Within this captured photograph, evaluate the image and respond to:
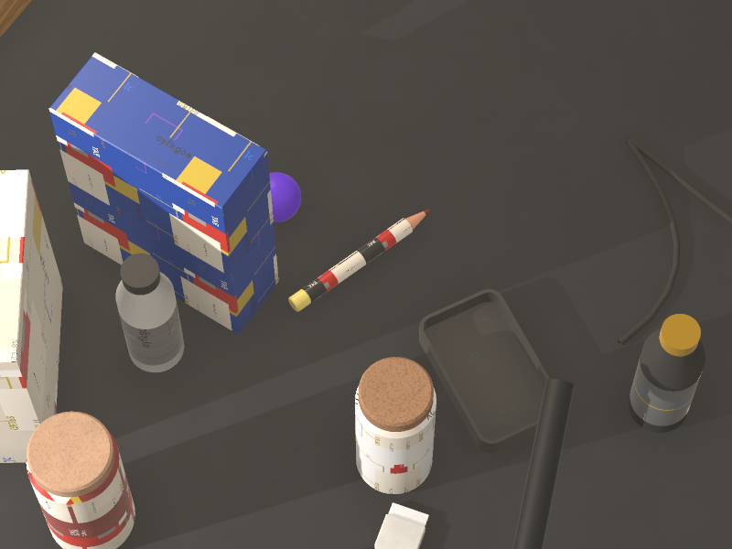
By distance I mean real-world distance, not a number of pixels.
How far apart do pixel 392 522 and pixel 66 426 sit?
28.2cm

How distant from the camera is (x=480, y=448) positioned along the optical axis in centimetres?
175.2

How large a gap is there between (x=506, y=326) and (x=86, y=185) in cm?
36.8

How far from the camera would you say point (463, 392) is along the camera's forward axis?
1773mm

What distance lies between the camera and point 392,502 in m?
1.73

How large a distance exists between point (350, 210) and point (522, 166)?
0.15 meters

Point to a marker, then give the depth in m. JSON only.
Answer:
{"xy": [355, 262], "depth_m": 1.814}

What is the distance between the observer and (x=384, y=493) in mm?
1738

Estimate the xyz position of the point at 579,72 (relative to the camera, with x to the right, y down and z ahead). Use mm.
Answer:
(190, -179, 1912)

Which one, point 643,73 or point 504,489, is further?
point 643,73

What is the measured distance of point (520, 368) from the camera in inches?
70.19

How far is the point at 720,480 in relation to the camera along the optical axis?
1.74 metres

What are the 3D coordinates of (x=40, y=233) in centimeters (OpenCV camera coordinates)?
(-25.6, -3.2, 169.6)

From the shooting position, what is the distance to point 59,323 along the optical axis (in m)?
1.80

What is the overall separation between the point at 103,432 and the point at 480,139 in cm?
47.0

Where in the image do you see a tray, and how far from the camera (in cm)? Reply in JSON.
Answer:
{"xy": [486, 369], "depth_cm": 178.2}

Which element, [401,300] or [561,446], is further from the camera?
[401,300]

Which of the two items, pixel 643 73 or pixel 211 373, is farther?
pixel 643 73

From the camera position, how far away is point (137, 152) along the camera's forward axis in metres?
1.62
